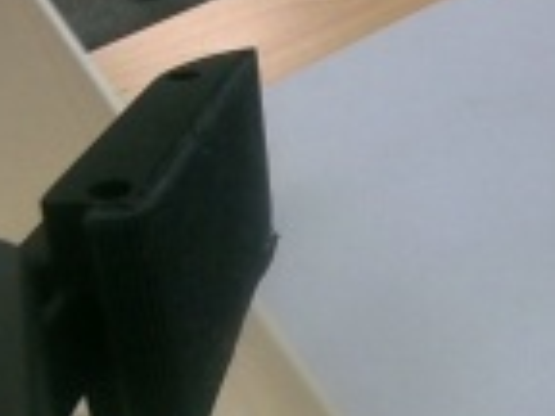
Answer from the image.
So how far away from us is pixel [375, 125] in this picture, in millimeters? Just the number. 379
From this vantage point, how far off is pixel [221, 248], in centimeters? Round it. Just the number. 10
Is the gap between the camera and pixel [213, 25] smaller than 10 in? no
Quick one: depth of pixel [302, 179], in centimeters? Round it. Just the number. 36
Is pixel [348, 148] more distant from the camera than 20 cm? yes
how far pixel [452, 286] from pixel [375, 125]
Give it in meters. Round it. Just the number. 0.09
